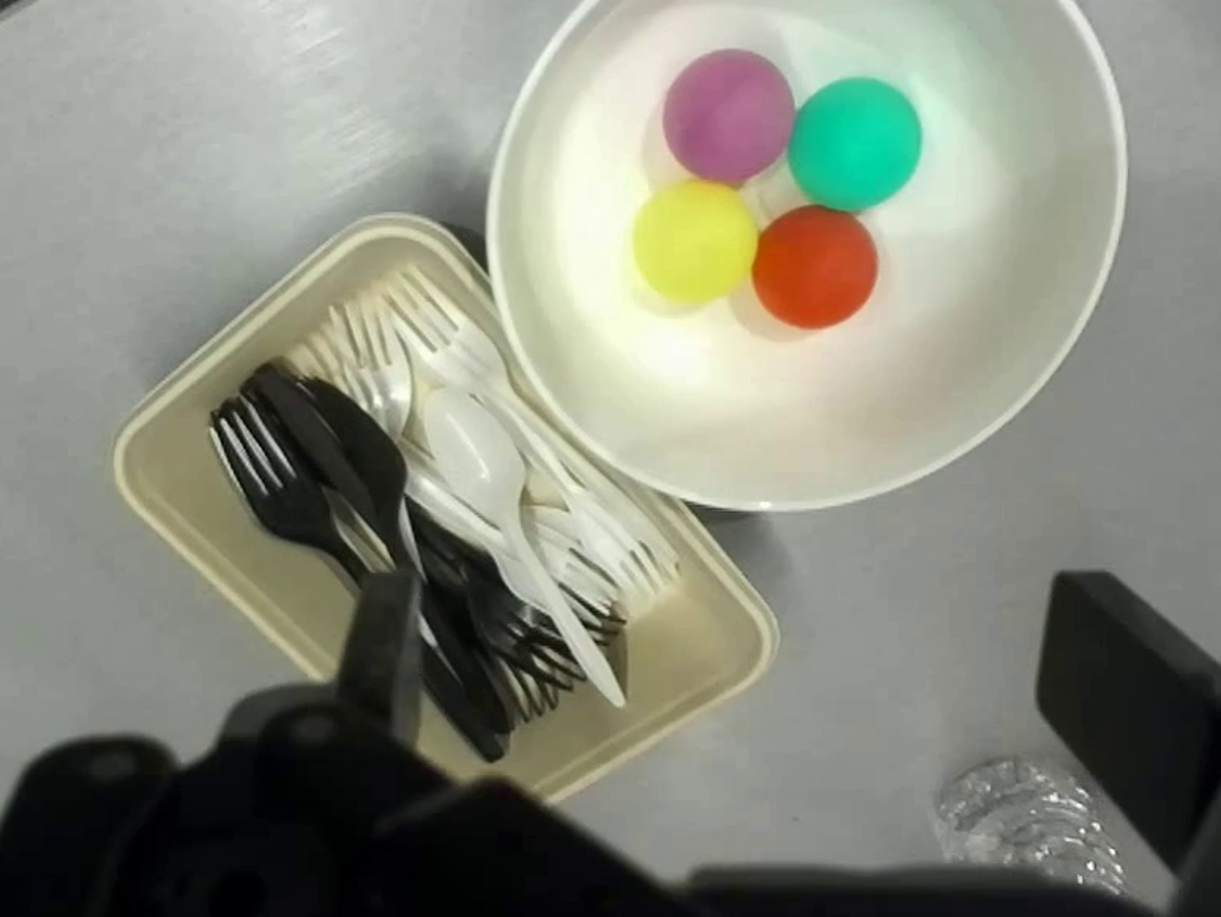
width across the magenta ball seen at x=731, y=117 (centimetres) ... 3.9
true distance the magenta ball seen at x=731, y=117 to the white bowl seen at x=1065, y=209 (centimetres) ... 10.0
